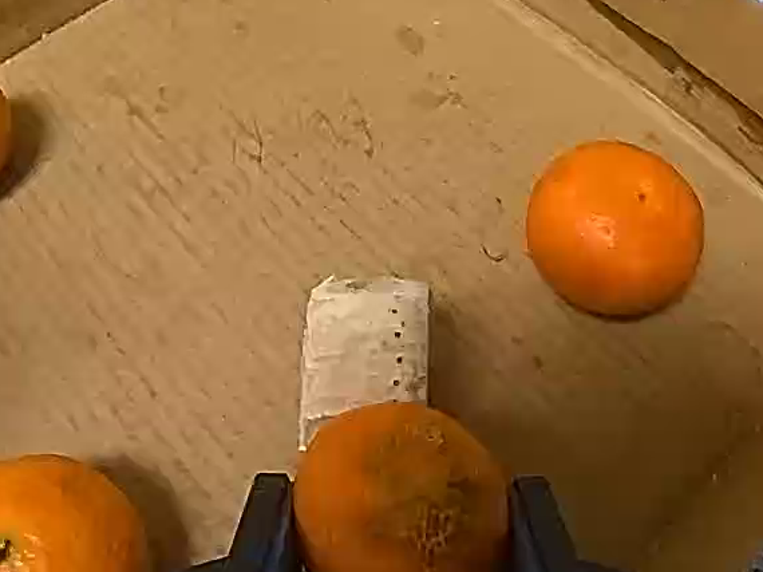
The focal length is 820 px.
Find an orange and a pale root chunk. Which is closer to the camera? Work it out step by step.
Orange: at (400, 508), depth: about 10.5 cm
Pale root chunk: at (364, 344), depth: about 12.5 cm
Compare the depths: 10.5 < 12.5
Answer: orange
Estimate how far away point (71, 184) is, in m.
0.174
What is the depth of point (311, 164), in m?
0.177
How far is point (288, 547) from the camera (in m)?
0.107
